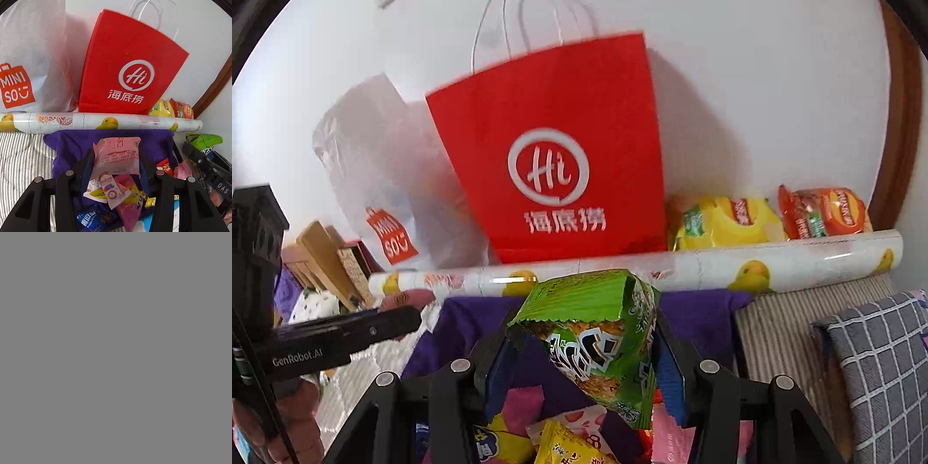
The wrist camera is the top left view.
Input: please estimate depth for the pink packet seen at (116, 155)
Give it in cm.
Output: 10.2 cm
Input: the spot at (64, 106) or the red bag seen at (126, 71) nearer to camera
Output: The red bag seen at (126, 71)
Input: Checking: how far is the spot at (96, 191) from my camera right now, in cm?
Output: 15.4 cm
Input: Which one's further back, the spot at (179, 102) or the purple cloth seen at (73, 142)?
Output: The spot at (179, 102)
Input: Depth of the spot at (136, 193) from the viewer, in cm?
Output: 14.4 cm
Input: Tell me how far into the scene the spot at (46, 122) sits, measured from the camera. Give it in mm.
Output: 192 mm
